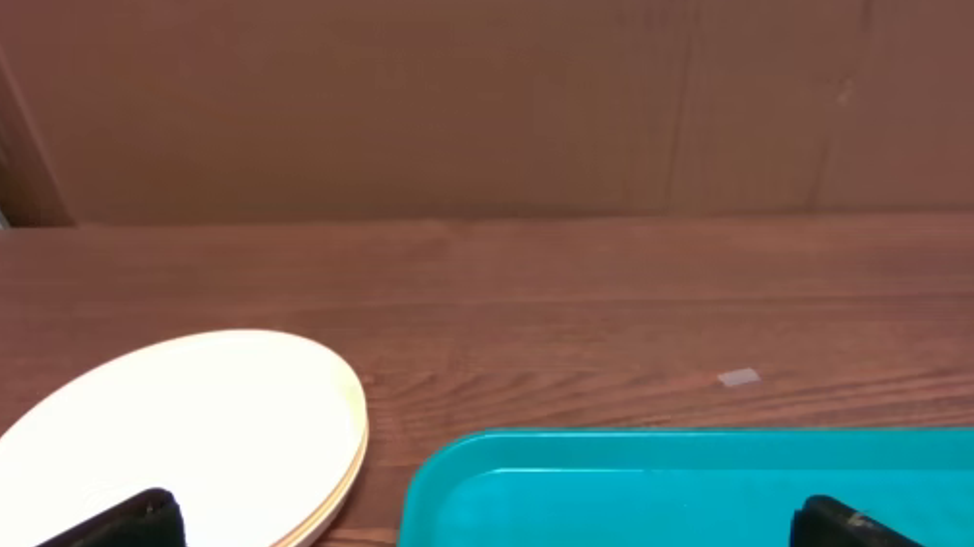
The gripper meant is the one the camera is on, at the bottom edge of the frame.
the tray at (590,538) left or right of hand - right
gripper approach offset of the white plate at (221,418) - 22.6 centimeters
hand lateral shift for the white plate - 15.5 centimeters to the left
forward distance from fingertips along the tool axis to the tray - 14.1 centimeters
